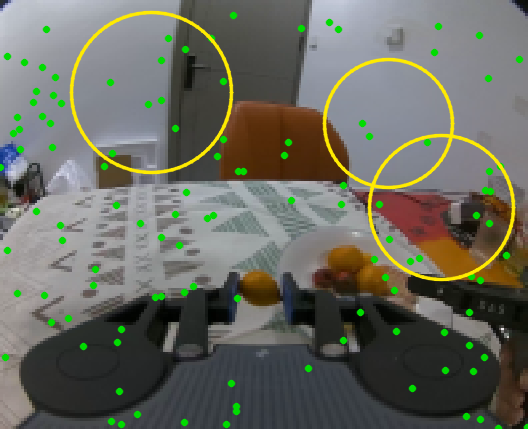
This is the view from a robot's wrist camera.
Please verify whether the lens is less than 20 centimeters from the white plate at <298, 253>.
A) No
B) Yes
A)
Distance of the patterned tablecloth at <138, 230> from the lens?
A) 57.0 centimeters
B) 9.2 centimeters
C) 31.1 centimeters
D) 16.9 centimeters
C)
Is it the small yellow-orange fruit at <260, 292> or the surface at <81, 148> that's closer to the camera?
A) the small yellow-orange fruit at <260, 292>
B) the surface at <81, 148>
A)
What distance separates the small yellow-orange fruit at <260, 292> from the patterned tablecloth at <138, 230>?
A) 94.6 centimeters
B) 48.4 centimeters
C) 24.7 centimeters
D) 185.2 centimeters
C)
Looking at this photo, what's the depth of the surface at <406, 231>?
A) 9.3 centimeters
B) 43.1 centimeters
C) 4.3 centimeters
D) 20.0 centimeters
B)
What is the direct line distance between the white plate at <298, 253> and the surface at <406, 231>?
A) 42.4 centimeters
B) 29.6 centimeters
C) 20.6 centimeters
B)
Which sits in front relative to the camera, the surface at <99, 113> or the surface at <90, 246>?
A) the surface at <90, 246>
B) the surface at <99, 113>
A)
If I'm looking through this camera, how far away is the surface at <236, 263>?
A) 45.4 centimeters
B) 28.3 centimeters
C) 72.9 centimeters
B)
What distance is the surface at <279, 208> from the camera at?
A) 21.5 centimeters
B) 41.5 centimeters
B)
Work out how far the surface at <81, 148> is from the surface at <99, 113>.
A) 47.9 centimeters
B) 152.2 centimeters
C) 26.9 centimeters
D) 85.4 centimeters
C)
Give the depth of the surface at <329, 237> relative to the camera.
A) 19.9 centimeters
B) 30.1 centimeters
B)
